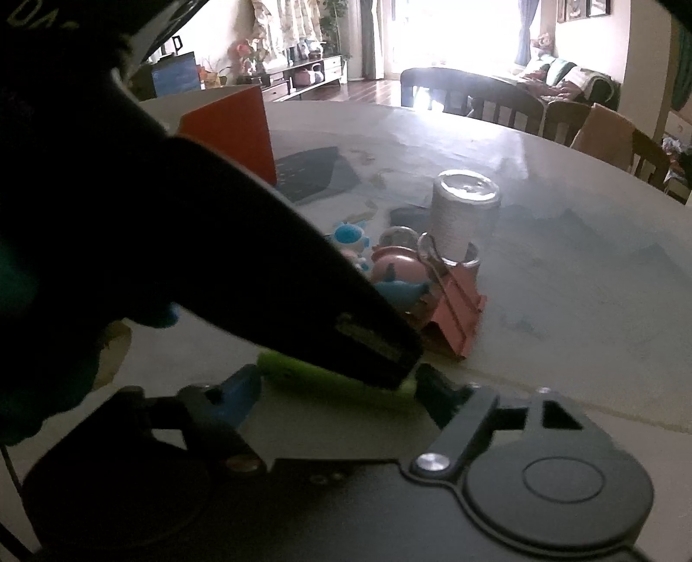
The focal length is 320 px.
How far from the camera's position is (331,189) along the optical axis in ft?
0.985

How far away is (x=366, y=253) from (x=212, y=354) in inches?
5.05

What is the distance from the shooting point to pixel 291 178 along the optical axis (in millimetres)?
323

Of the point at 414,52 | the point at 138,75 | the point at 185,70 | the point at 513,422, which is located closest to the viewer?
the point at 513,422

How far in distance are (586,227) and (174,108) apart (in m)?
0.485

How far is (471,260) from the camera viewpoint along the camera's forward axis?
0.188 metres

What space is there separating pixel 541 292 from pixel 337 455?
0.571ft

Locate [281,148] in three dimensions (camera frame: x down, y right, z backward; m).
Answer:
(-0.195, -0.078, -0.388)

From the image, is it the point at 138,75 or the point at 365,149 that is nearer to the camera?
the point at 365,149

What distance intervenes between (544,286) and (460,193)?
10.3 cm

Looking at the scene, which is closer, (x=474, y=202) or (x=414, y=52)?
(x=474, y=202)

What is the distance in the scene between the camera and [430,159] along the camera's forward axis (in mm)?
342

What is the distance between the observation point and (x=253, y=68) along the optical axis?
2.553 metres

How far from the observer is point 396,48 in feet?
12.028

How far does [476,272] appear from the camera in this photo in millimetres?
200

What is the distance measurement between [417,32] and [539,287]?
4.991 m

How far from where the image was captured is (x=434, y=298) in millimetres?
166

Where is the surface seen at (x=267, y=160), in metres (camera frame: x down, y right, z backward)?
(-0.130, -0.070, -0.285)

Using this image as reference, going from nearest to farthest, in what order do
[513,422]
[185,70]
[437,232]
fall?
1. [513,422]
2. [437,232]
3. [185,70]

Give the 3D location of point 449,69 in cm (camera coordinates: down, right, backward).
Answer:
(-67.8, 32.6, -74.7)

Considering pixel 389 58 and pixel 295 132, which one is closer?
pixel 295 132

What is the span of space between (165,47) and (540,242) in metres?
2.704

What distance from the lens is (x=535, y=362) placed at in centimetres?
16.2
